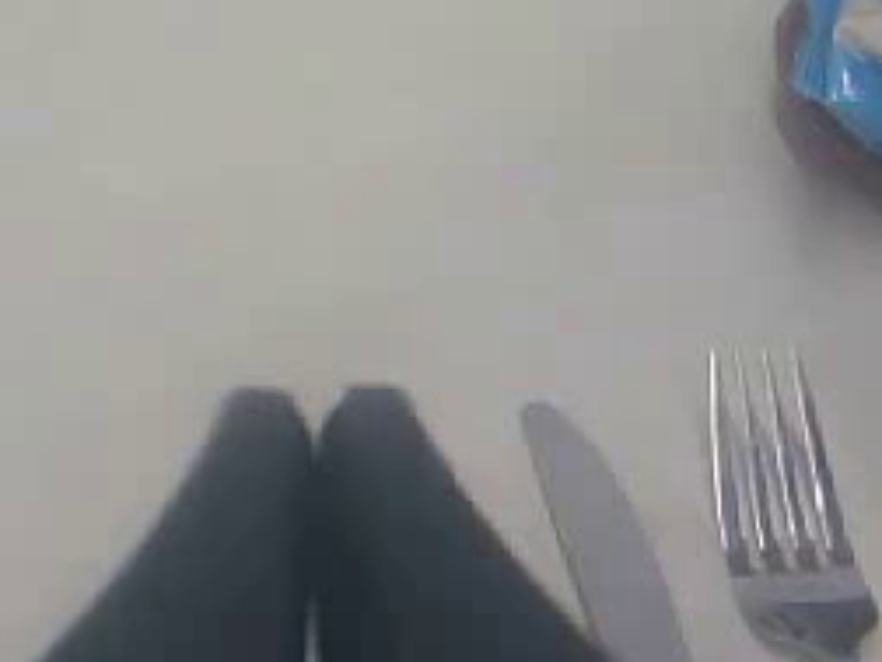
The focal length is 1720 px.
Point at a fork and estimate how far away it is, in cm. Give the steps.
Position in the image: (796, 576)
Edge pixels: (757, 633), (874, 597)
Span in the image = √((874 - 757)² + (633 - 597)²) = 122 px
True span ≈ 2.5 cm
Distance = focal length × true span / span in the image = 1720 × 2.5 / 122 = 35.2 cm
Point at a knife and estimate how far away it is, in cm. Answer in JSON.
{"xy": [600, 534], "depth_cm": 35.6}
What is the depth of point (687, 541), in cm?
35.5
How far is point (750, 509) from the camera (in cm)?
35.7
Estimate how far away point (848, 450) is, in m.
0.375
